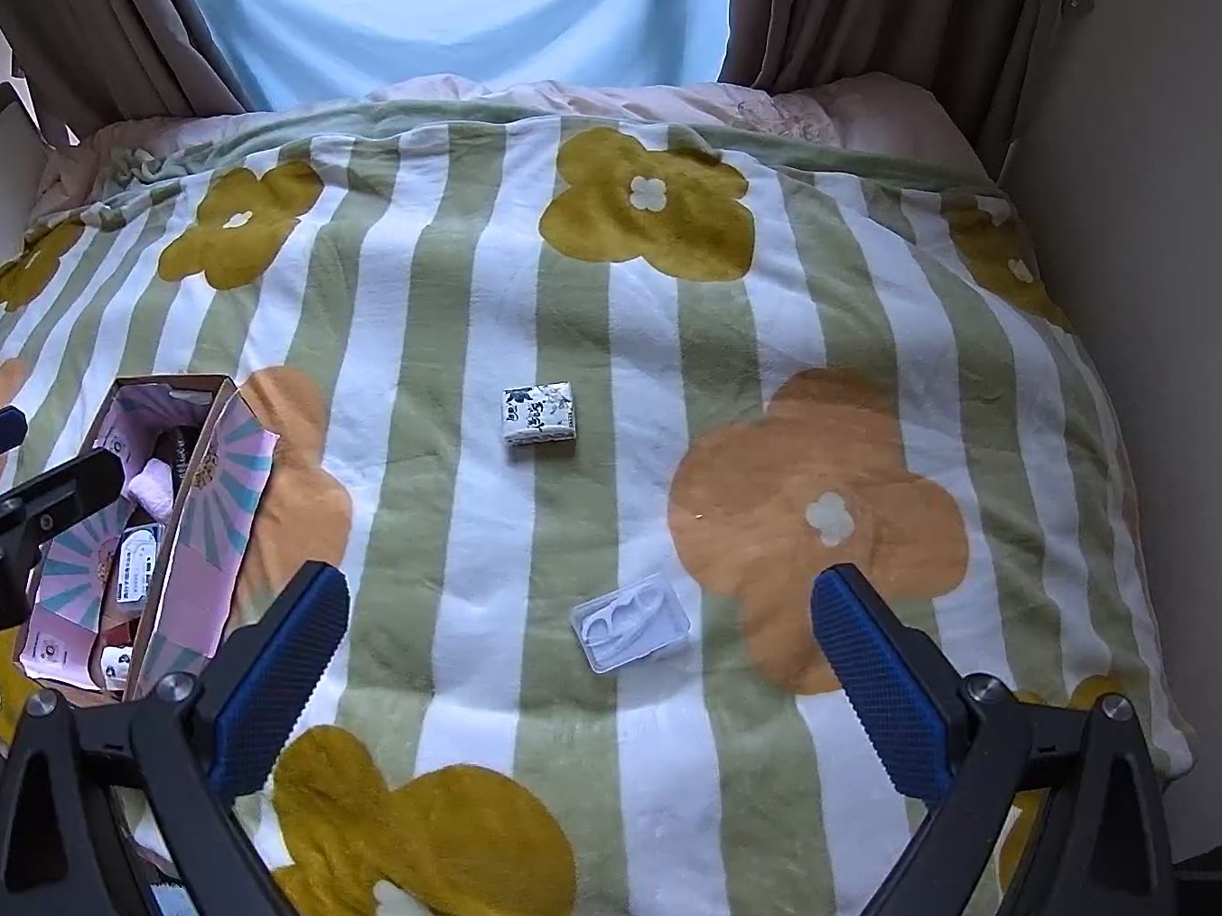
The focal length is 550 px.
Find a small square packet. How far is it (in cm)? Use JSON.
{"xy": [541, 416], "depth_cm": 47.2}
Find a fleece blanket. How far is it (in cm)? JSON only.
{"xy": [485, 302], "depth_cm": 53.7}
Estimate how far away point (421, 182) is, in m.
0.651
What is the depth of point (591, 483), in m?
0.466
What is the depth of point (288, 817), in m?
0.287
